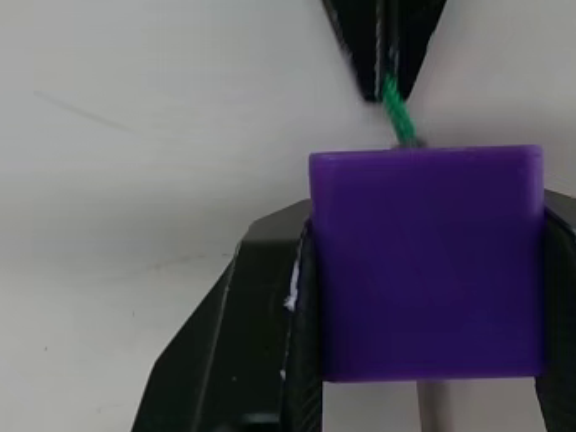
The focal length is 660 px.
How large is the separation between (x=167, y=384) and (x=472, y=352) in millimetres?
37

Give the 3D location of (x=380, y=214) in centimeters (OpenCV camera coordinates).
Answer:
(1.1, 0.0, 8.0)

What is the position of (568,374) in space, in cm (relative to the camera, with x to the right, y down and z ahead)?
(3.2, 1.8, 7.3)

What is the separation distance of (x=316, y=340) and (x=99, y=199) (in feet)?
0.15

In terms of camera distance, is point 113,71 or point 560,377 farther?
point 113,71

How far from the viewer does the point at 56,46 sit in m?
0.11

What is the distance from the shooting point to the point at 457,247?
0.08 meters

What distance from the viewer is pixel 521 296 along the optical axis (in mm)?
80

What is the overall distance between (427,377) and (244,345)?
28mm

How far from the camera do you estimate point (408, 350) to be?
82 millimetres

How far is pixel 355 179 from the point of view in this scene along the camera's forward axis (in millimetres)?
80

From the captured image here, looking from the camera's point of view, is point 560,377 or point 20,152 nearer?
point 560,377

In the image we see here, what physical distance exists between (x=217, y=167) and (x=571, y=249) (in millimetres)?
56

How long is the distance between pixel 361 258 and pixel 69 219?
0.05 metres

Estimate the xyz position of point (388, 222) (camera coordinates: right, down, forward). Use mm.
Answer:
(12, 1, 80)

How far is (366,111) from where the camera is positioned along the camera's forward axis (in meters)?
0.10

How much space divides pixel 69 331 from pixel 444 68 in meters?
0.07

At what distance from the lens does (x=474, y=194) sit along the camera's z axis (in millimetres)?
78

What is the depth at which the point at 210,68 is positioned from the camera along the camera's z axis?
4.12 inches

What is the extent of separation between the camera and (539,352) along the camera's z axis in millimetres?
81
